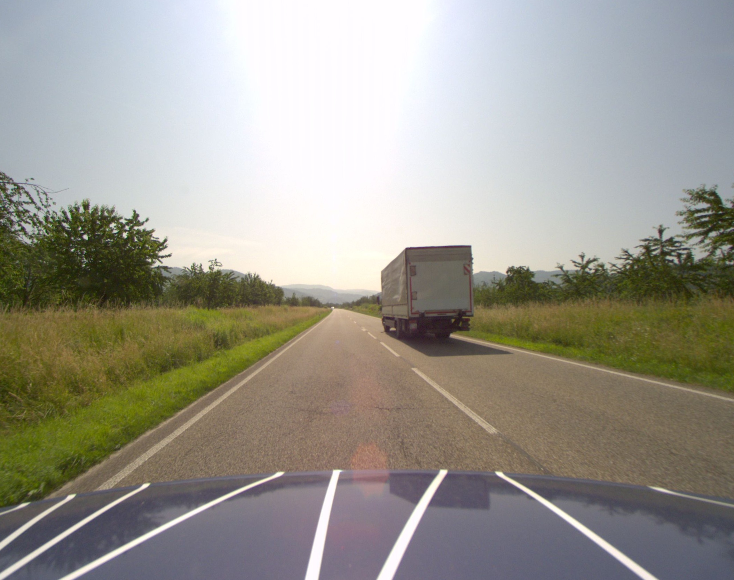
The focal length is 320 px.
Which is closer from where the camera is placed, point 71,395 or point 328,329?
point 71,395

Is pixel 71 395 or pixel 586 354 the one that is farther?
pixel 586 354

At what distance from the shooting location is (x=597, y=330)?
1200 cm

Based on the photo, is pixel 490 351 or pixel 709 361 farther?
pixel 490 351

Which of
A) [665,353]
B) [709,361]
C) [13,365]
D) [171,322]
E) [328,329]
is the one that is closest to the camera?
[13,365]

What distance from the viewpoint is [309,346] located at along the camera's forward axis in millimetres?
13934

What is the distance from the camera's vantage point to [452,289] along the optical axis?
35.9ft

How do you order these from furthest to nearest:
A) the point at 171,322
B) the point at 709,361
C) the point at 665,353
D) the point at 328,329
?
the point at 328,329 > the point at 171,322 > the point at 665,353 > the point at 709,361

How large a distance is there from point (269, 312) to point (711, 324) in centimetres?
2743

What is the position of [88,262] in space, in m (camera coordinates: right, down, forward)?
(-17.41, -1.72, 18.30)

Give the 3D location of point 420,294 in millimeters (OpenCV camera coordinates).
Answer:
(1710, 170, 10728)

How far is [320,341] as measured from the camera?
53.0 feet

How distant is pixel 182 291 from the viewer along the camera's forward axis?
39454 millimetres

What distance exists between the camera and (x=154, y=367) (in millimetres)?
7817

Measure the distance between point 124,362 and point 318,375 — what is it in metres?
4.65

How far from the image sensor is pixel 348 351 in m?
11.9

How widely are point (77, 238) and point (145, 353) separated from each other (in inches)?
603

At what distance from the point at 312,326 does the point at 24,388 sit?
24078 mm

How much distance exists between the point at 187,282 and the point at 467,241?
42.2 meters

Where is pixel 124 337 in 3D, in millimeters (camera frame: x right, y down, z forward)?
(-7013, 1366, 8399)

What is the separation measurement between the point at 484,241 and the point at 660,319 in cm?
606

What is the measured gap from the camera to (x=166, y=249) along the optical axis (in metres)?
21.5

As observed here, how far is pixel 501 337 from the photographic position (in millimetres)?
16397
